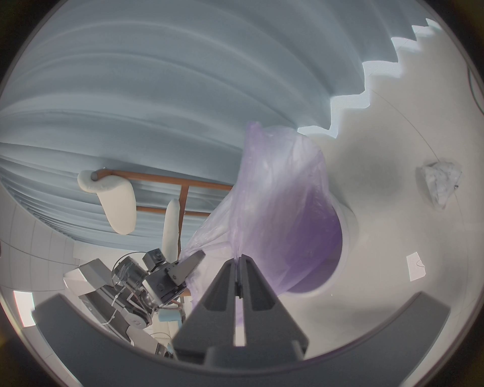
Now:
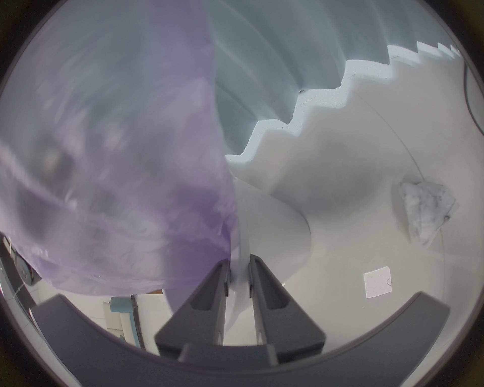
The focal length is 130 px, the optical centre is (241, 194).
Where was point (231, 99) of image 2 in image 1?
[276, 113]
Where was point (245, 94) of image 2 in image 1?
[291, 110]
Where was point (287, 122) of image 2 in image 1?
[327, 128]
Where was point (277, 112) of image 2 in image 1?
[317, 121]
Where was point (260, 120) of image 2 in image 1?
[300, 127]
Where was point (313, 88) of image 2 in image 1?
[342, 94]
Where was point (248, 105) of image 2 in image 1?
[291, 117]
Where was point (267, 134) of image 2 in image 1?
[308, 138]
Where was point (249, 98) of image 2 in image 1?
[295, 113]
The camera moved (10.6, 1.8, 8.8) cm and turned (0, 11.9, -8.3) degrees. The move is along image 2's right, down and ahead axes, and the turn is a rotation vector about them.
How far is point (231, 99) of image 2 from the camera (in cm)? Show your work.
In image 1: (276, 113)
Lens distortion: too large to triangulate
Estimated depth ≈ 33.8 cm
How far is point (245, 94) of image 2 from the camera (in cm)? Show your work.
In image 1: (291, 110)
Lens distortion: too large to triangulate
Estimated depth ≈ 28.3 cm
